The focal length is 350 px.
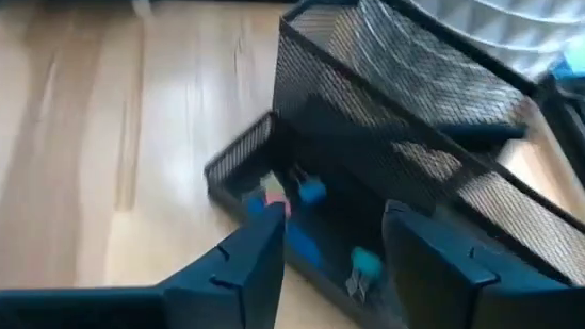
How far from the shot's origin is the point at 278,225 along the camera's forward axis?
0.289 feet

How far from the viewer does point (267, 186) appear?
0.203 m

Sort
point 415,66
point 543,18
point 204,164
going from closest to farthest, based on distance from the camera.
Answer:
point 543,18 → point 415,66 → point 204,164

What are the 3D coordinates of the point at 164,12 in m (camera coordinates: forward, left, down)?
(0.268, 0.098, -0.117)

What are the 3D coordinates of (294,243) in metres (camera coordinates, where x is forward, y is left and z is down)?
(0.191, -0.001, 0.043)

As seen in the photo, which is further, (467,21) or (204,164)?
(204,164)

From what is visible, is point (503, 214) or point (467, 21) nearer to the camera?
point (467, 21)

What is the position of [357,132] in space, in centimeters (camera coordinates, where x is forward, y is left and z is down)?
(16.1, -3.0, -1.5)

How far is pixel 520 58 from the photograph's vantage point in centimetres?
17.0

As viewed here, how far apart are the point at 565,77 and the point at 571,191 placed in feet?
0.279

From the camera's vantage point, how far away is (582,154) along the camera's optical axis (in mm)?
243

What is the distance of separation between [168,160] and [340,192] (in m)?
0.105

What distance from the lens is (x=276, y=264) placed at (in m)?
0.088

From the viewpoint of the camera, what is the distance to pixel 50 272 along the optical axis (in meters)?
0.178

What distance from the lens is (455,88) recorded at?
0.622 feet

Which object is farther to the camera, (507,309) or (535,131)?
(535,131)

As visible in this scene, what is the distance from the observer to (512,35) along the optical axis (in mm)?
158

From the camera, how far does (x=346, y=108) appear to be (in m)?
0.152

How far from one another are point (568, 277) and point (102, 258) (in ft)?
0.872

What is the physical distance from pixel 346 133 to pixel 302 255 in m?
0.070

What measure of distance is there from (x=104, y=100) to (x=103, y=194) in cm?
6.5

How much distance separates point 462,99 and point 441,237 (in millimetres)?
141

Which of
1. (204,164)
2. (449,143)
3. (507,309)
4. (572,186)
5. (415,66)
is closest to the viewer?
(507,309)
